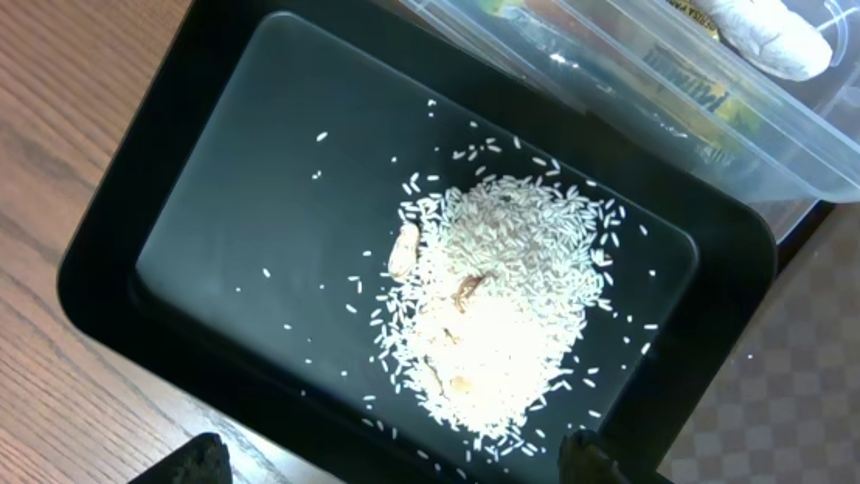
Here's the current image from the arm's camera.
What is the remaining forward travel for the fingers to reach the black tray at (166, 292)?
15.9 cm
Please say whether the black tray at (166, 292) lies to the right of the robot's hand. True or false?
false
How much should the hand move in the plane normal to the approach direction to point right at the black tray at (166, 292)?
11.5 cm to the left, then 4.8 cm down
